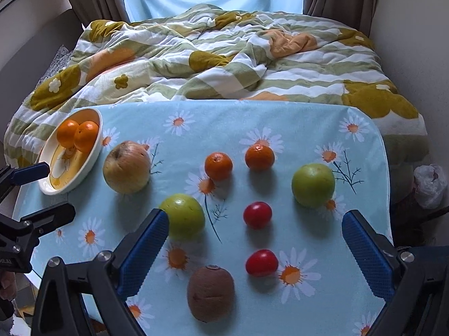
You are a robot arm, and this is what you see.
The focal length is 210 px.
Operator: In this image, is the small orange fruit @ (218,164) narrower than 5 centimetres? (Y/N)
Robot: Y.
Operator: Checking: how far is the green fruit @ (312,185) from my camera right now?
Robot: The depth is 22.2 centimetres.
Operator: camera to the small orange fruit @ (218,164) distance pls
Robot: Close to 25.6 centimetres.
